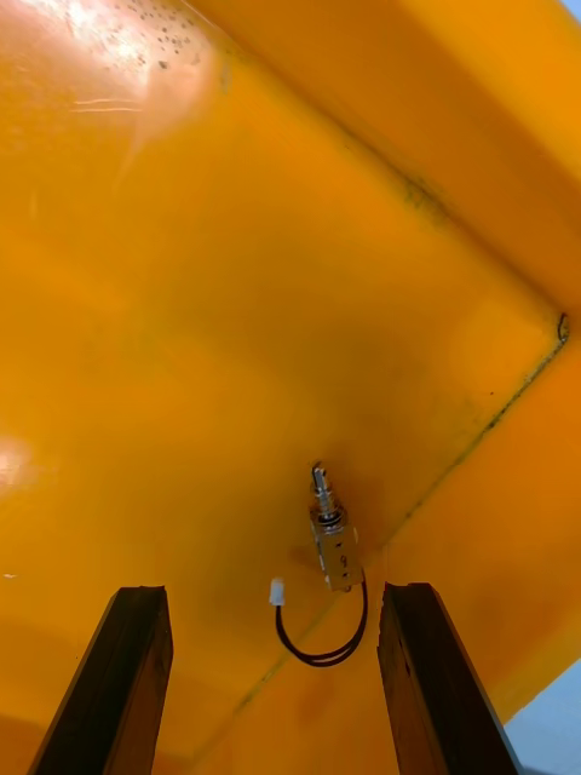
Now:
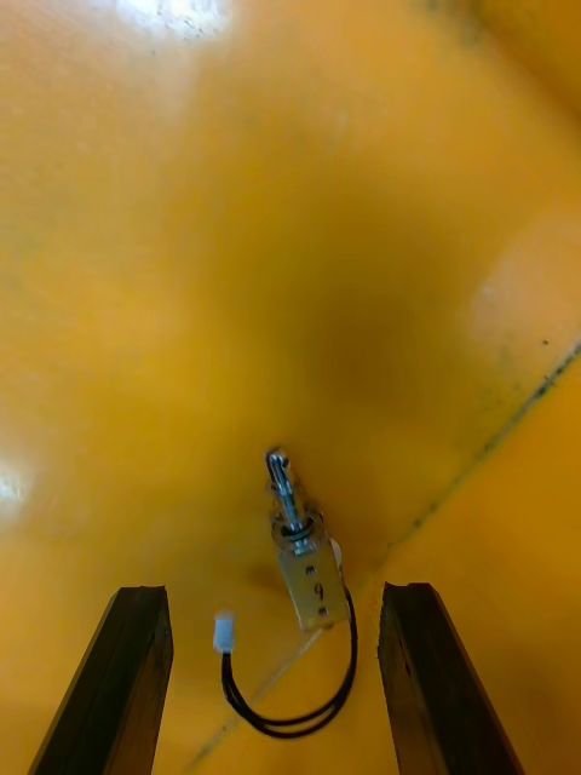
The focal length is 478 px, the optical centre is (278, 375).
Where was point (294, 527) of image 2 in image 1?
[327, 516]
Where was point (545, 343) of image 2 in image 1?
[491, 393]
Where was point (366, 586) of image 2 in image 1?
[373, 561]
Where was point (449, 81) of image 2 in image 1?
[427, 243]
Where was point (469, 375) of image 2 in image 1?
[442, 415]
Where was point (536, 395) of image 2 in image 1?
[488, 427]
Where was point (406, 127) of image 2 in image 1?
[401, 268]
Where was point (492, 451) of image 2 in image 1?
[459, 464]
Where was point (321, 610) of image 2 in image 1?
[344, 575]
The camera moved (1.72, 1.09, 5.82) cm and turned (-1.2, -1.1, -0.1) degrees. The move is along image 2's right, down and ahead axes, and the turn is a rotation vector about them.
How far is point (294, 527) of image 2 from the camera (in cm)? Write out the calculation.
Same point in image 1: (327, 516)
Lens distortion: small
With the camera's turn undone = (327, 516) rotated by (1.2, 1.1, 0.1) degrees = (336, 506)
Disparity in x = 336 - 294 = 42 px
Pixels from centre = 336 - 278 = 58 px
Depth = (focal length × move right - pixels from centre × move ahead) / disparity = (478 × 1.72 - 58 × 5.82) / 42 = (822.16 - 337.56) / 42 = 484.6 / 42 = 11.5 cm
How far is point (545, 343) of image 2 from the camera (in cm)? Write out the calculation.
Same point in image 1: (491, 393)
Lens distortion: small
With the camera's turn undone = (491, 393) rotated by (1.2, 1.1, 0.1) degrees = (502, 383)
Disparity in x = 502 - 545 = -43 px
Pixels from centre = 502 - 278 = 224 px
Depth = (focal length × move right - pixels from centre × move ahead) / disparity = (478 × 1.72 - 224 × 5.82) / (-43) = (822.16 - 1303.68) / (-43) = -481.52 / (-43) = 11.2 cm
